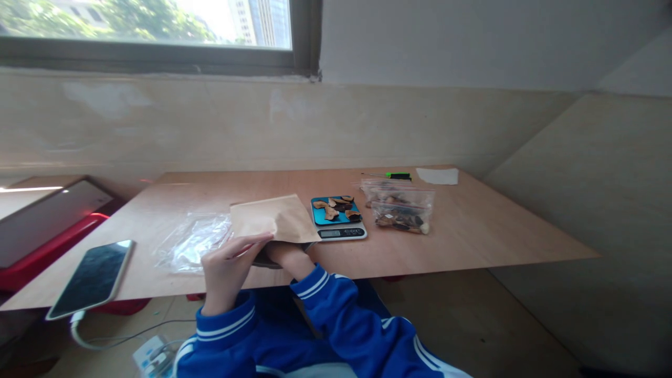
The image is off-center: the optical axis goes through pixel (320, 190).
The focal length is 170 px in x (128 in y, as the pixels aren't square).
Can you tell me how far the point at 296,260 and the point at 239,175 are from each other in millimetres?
528

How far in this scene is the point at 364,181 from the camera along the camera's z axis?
22.29 inches

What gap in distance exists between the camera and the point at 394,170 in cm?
71.9

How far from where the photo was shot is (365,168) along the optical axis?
72.4cm

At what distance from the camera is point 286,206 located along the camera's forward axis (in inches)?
15.51

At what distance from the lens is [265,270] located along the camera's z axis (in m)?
0.354

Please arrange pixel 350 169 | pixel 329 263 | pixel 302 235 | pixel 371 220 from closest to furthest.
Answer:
pixel 302 235 < pixel 329 263 < pixel 371 220 < pixel 350 169

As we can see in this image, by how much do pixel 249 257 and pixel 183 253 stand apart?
0.240 meters

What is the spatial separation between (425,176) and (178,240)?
0.844m

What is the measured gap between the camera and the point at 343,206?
0.463 metres

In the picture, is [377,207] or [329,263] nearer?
[329,263]

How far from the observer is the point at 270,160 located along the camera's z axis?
660 mm

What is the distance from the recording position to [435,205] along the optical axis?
1.703 feet

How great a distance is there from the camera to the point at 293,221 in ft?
1.122

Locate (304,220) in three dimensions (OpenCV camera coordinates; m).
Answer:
(-0.035, 0.086, 0.359)

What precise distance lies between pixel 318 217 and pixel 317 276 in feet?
0.665

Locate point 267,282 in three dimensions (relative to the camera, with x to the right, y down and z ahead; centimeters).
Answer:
(-10.7, 24.6, 33.4)

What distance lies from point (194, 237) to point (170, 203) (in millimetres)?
209

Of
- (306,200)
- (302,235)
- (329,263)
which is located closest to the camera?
(302,235)

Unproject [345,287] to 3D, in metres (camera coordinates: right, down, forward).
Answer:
(0.040, 0.205, 0.265)

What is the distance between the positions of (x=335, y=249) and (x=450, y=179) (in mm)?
593

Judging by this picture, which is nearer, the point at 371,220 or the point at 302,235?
the point at 302,235

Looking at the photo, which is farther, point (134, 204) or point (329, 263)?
point (134, 204)
